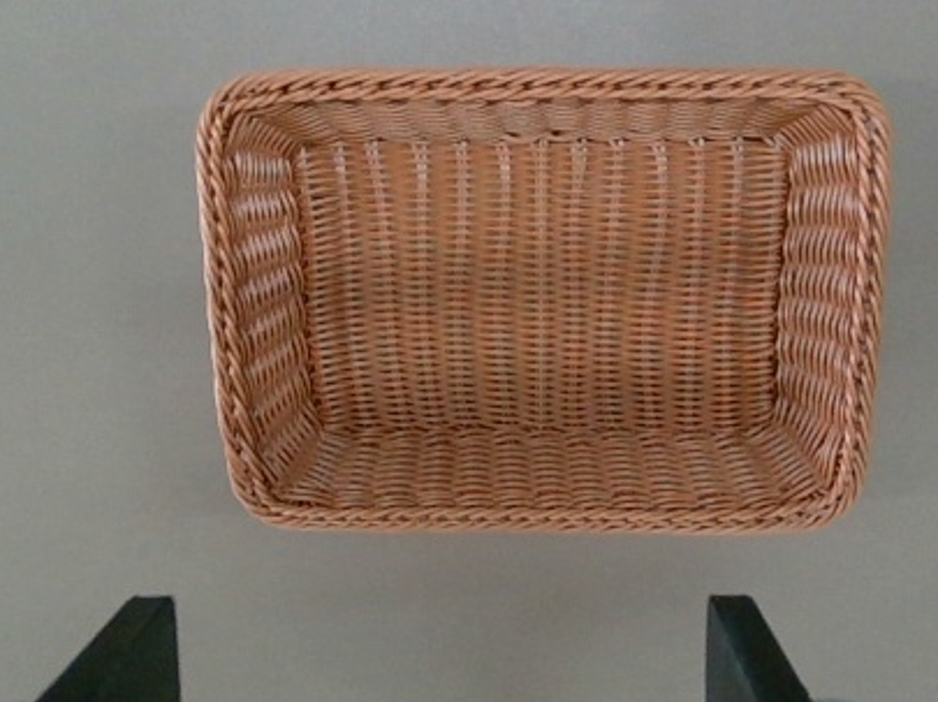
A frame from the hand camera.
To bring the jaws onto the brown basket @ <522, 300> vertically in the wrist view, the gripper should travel 2cm up.
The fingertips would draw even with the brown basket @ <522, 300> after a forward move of 35cm.
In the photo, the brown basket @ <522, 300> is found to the right of the gripper.
